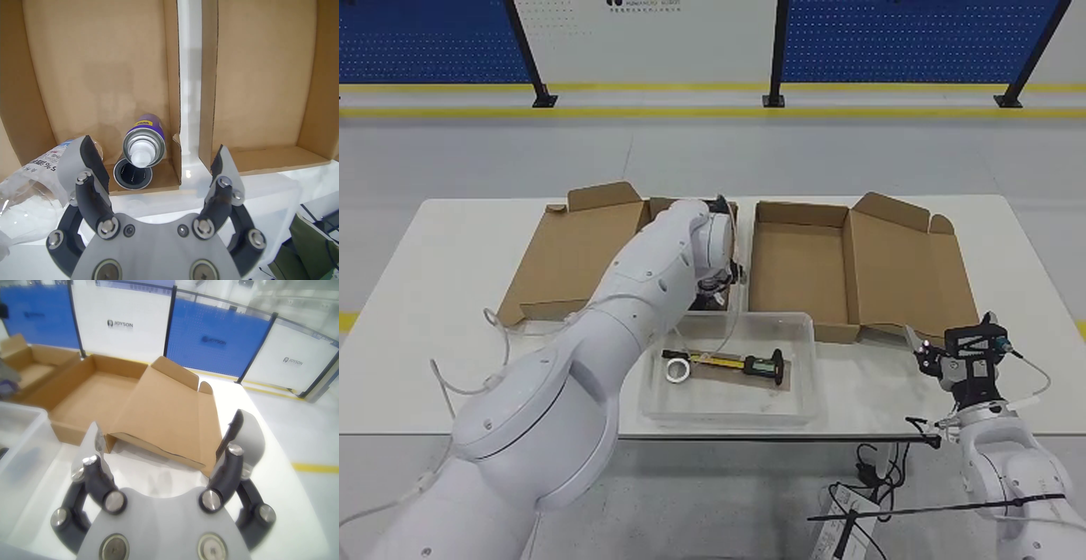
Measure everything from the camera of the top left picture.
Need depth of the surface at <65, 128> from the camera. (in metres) 0.208m
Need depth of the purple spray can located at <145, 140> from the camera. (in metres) 0.113m
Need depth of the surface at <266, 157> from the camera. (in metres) 0.209m
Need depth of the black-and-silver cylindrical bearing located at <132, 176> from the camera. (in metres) 0.173m
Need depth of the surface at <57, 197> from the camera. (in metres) 0.116m
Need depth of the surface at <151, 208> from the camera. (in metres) 0.155m
